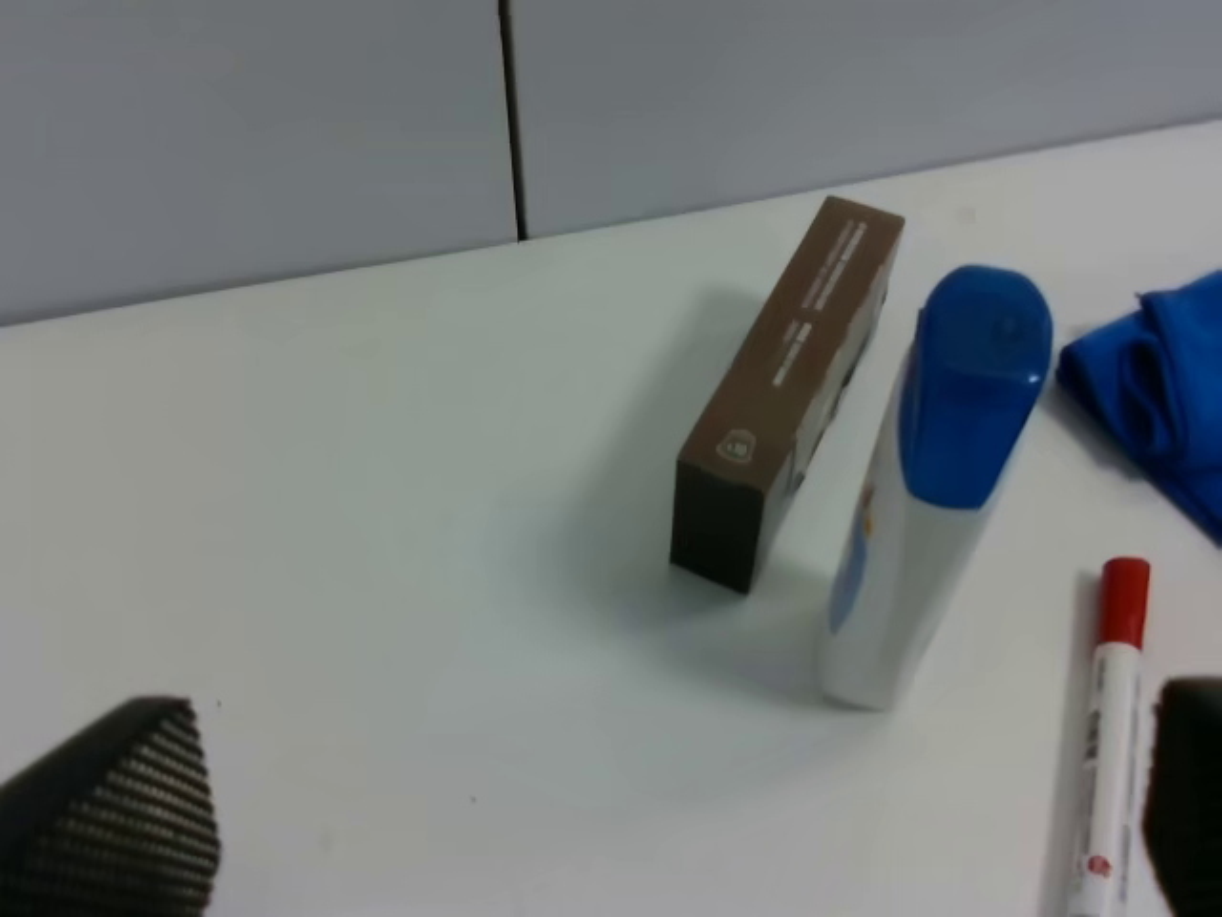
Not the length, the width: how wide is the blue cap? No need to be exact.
Approx. 3 centimetres
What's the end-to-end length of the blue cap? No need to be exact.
Approx. 6 centimetres
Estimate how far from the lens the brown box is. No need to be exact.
Approx. 39 centimetres
